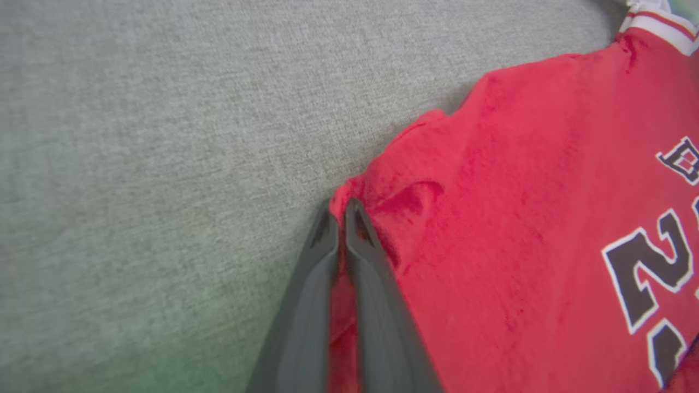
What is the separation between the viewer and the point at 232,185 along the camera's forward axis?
9.1cm

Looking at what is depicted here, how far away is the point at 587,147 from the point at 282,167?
15.1 cm

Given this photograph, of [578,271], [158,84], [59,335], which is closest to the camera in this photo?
[59,335]

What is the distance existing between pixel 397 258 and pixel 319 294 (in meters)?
0.034

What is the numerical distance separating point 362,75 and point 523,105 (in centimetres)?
8.6

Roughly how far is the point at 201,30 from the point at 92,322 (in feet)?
0.344

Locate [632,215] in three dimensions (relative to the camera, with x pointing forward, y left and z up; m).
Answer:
(0.137, -0.152, -0.014)

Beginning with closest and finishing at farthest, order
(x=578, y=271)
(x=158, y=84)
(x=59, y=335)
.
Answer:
(x=59, y=335)
(x=158, y=84)
(x=578, y=271)

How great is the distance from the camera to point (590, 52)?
15.8 cm

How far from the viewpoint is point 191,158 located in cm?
9.0

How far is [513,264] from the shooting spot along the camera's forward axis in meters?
0.107

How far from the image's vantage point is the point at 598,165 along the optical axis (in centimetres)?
13.7

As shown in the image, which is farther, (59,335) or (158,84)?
(158,84)

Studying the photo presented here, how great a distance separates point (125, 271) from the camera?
79 mm

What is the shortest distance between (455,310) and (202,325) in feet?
0.279

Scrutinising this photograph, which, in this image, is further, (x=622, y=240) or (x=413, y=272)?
(x=622, y=240)

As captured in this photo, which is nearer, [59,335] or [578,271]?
[59,335]

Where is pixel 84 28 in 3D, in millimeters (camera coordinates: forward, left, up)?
(92, 96, 59)

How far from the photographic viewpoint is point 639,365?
0.119 metres

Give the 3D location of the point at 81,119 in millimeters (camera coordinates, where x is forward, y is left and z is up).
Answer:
(84, 88, 23)

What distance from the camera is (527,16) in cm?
15.0

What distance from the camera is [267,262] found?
0.089 meters

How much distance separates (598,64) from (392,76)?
0.140 meters
